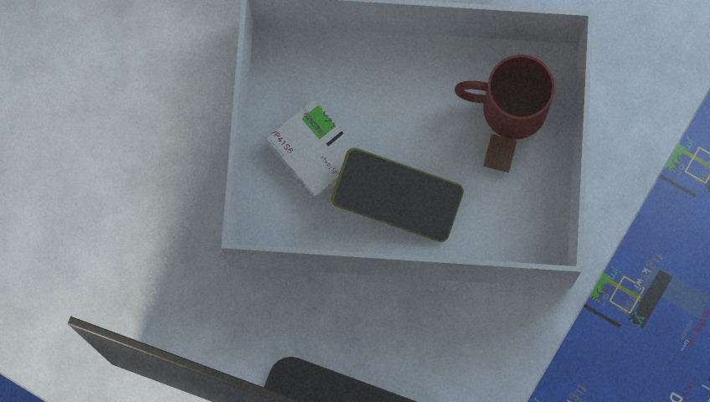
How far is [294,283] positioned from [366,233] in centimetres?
10.3

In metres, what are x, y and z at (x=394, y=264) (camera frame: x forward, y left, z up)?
(2.256, -0.045, -0.071)

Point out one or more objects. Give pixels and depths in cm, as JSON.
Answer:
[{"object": "box", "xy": [311, 148], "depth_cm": 234.3}, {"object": "block", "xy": [500, 153], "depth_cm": 234.8}]

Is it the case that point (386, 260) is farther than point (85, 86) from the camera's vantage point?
No

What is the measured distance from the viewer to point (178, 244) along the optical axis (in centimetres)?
235.4

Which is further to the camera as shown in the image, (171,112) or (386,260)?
(171,112)

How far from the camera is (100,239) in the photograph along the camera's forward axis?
235.6 cm

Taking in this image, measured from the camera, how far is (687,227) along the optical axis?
3.14 metres

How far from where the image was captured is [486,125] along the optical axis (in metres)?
2.38

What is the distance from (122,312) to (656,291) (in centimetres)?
107.9

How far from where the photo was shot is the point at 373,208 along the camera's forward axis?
2.32 metres

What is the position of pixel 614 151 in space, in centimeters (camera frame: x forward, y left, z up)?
(237.0, -30.6, 5.9)

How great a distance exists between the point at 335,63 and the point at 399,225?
8.55 inches

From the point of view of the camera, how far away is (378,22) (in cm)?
236.1

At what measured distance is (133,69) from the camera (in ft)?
7.86

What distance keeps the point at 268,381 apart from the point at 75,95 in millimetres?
414

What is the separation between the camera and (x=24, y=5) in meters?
2.41
